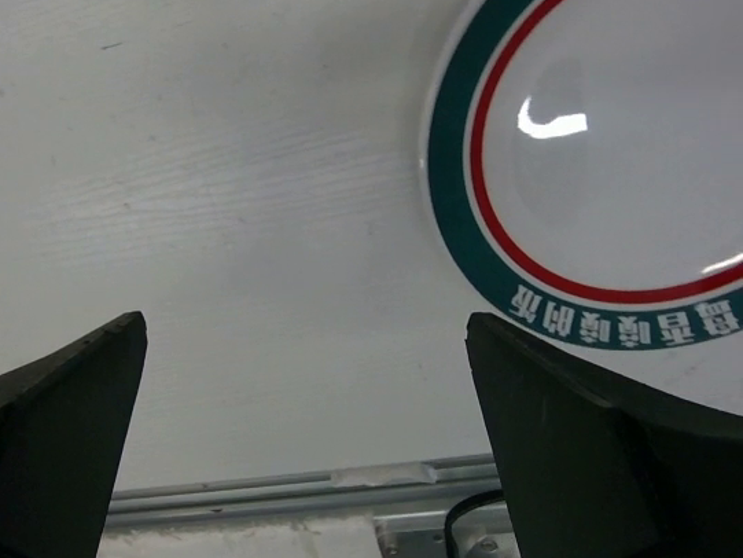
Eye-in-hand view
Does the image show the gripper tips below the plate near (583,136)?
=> yes
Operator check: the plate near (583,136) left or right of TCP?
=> right
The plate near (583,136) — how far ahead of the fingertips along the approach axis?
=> 104 mm
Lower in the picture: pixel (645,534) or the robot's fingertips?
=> pixel (645,534)
